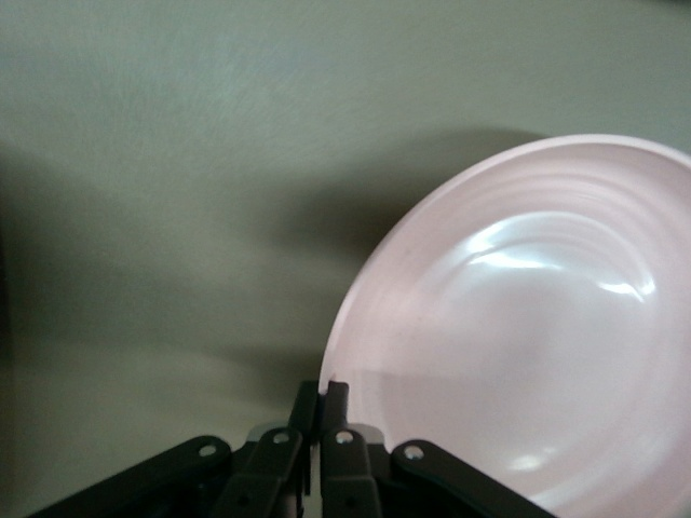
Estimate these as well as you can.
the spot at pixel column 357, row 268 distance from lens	0.191 meters
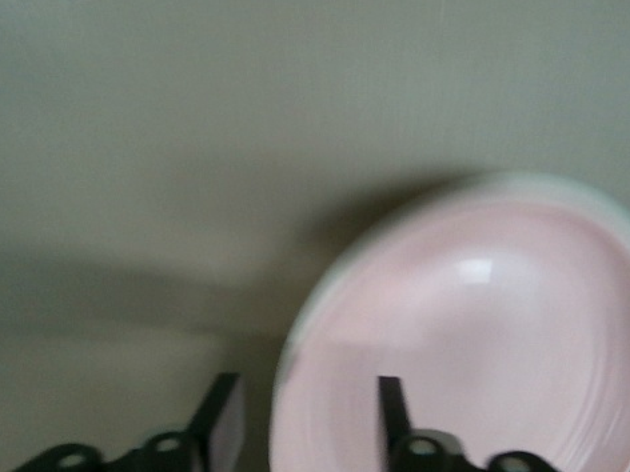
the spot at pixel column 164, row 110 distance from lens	0.193 meters
